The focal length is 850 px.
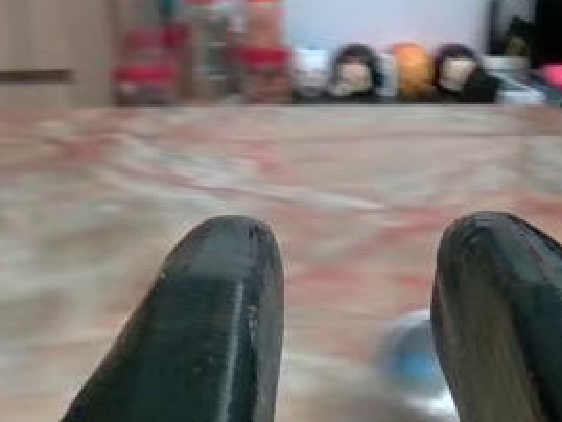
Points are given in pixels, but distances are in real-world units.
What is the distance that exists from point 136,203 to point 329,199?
0.163 metres

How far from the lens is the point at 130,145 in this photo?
0.897 meters

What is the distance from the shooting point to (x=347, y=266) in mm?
579

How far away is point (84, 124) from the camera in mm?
984

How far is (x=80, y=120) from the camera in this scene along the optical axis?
39.14 inches

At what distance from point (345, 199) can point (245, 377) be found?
651mm

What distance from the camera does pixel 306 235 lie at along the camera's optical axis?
63.8 cm

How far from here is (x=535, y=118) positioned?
0.979 meters

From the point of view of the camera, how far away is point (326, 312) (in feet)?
1.685

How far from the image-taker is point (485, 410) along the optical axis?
0.084 meters

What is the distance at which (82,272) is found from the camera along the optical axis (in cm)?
57.7

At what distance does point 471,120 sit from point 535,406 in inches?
36.78

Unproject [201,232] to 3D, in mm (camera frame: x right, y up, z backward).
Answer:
(-9, -2, -95)

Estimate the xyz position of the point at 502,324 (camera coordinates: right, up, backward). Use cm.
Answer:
(2.0, -1.0, -7.7)

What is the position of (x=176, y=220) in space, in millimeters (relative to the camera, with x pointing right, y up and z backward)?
(-82, -7, -675)
